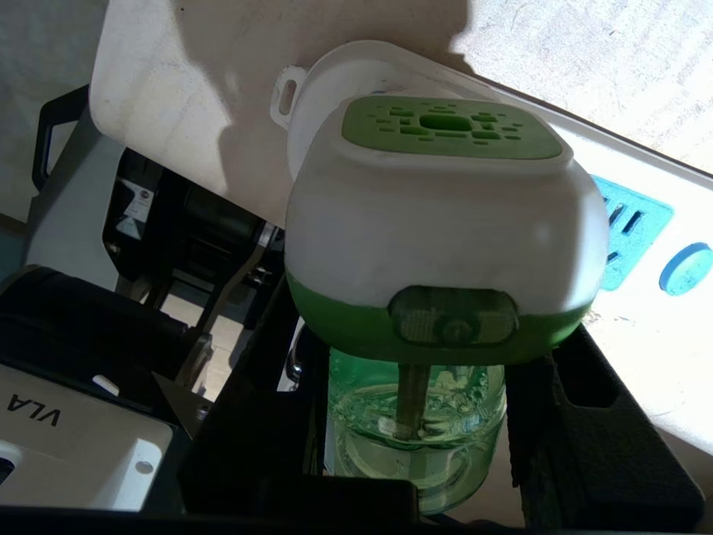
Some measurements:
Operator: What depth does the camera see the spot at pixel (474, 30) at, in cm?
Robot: That's 14.9 centimetres.
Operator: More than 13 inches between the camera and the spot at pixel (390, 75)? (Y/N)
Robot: N
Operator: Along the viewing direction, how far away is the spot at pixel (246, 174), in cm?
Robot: I'd say 18.7 centimetres.
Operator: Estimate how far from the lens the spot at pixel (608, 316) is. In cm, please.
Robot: The camera is 19.2 centimetres from the spot at pixel (608, 316).
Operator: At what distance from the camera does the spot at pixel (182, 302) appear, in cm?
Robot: That's 84.1 centimetres.
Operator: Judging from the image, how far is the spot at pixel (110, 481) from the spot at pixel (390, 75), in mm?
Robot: It's about 294 millimetres.
